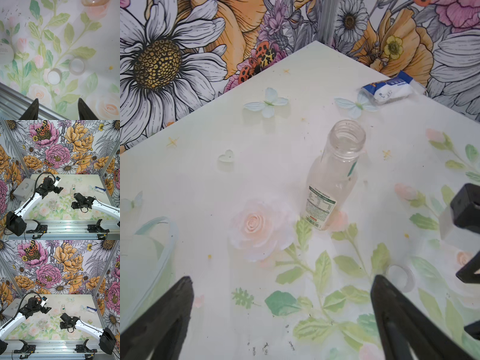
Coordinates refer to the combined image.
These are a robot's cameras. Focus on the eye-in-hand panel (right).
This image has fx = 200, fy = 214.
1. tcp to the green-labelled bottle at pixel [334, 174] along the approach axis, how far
6.2 in
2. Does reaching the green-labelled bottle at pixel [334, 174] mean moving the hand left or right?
right
